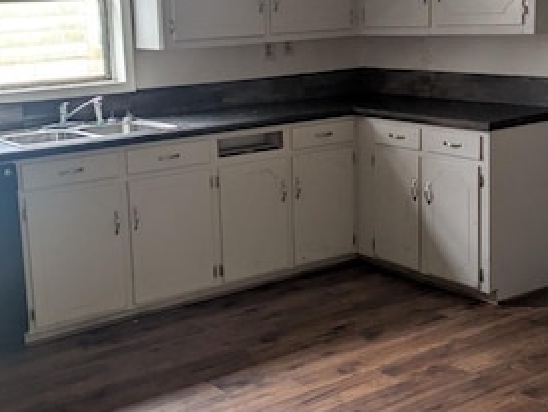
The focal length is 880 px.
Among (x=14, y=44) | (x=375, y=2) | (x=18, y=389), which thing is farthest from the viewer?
(x=375, y=2)

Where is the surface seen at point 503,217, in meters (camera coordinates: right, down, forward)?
(1.13, 0.06, 4.44)

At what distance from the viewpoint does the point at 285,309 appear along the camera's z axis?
455cm

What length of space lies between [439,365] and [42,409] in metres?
1.67

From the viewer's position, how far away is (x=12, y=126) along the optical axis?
4424 millimetres

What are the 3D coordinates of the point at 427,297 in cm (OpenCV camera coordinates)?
(80, 48, 467)

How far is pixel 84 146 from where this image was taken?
408cm

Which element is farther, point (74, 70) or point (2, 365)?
point (74, 70)

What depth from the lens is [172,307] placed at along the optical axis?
4566 mm

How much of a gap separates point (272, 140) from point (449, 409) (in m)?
1.88

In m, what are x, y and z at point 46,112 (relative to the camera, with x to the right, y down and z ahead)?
(-1.19, -0.49, 4.54)

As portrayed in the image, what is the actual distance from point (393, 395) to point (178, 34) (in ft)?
7.41

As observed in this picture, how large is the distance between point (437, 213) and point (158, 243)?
4.78ft

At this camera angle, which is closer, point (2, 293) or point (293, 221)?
point (2, 293)

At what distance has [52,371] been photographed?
12.6ft

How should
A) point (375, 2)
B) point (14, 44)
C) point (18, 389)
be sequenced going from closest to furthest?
point (18, 389) → point (14, 44) → point (375, 2)

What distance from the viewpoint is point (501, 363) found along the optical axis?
12.5 feet

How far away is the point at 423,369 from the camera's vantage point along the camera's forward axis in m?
3.78

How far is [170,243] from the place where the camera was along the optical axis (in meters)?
4.46

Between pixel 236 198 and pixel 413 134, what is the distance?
1.00 meters

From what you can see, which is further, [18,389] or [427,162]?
[427,162]

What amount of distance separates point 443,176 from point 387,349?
3.41ft

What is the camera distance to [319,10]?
205 inches
